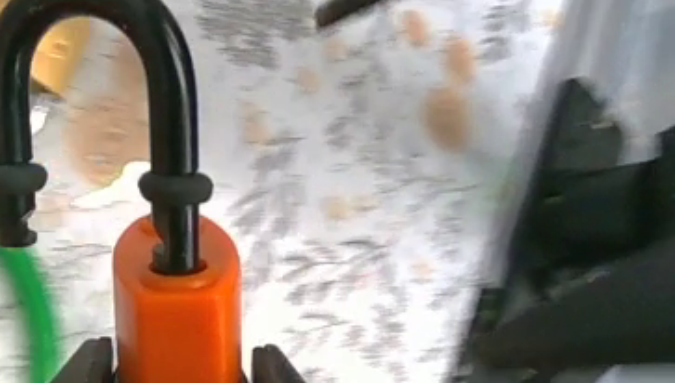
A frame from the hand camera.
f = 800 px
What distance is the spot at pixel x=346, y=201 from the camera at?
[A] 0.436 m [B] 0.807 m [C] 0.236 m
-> A
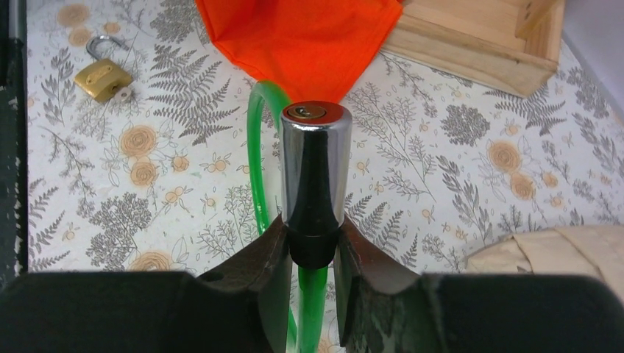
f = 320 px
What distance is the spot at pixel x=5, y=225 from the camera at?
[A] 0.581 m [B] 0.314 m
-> B
